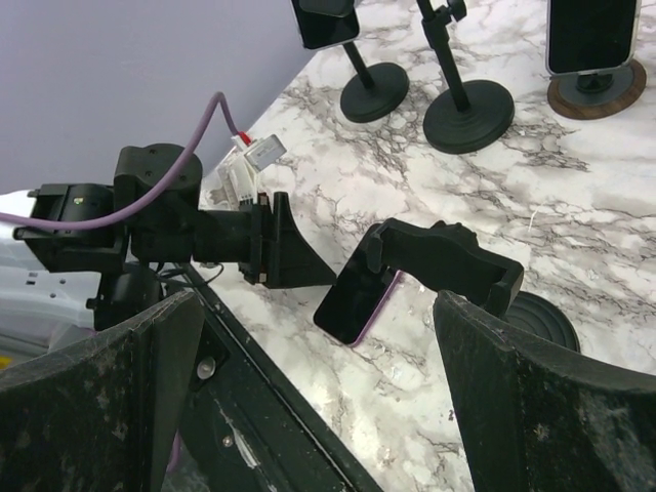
1. The surface at (537, 211) or the surface at (248, 68), farther from camera?
the surface at (248, 68)
2. Pick the farther one: the surface at (500, 176) or the surface at (144, 258).
The more distant is the surface at (500, 176).
3. how far away is the surface at (402, 241) from the camera in this shot
Give it in metres.
The surface at (402, 241) sits about 0.22 metres away.
4. What depth would a depth sensor at the camera report for the surface at (366, 326)? Give it in metres.
It's roughly 0.45 metres from the lens.
5. From this vantage point, how far off is the surface at (246, 264)? Give it in metres.
0.43 metres.
